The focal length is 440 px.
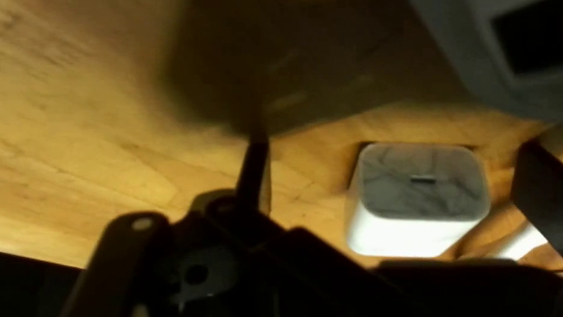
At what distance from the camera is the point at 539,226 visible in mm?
135

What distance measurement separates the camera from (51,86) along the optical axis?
0.128 m

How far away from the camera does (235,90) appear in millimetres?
124

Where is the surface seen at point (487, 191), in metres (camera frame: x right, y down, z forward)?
(0.067, 0.011, 0.140)

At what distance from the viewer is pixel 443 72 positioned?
0.363 feet

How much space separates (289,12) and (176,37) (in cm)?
2.9

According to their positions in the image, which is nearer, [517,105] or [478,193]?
[517,105]

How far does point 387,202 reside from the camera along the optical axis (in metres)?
0.140

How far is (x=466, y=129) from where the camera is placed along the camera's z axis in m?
0.134

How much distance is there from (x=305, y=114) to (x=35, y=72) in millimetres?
74

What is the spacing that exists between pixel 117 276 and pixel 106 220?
15.4cm

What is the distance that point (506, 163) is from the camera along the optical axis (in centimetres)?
15.4

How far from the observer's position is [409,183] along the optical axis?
14.1cm

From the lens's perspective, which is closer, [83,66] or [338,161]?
[83,66]

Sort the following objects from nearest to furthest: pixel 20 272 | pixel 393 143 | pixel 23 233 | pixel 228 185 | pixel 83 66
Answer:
1. pixel 83 66
2. pixel 393 143
3. pixel 228 185
4. pixel 23 233
5. pixel 20 272

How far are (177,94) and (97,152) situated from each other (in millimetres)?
53

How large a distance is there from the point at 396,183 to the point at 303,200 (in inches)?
2.44

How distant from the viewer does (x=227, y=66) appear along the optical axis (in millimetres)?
115

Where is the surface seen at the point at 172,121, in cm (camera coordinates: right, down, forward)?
(-3.4, -1.2, 14.2)

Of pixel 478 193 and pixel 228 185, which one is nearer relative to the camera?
pixel 478 193

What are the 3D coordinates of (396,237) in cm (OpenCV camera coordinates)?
(4.1, 2.8, 15.3)

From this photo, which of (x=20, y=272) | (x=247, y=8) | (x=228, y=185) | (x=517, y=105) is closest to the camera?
(x=517, y=105)

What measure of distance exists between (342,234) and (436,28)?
18.4 centimetres
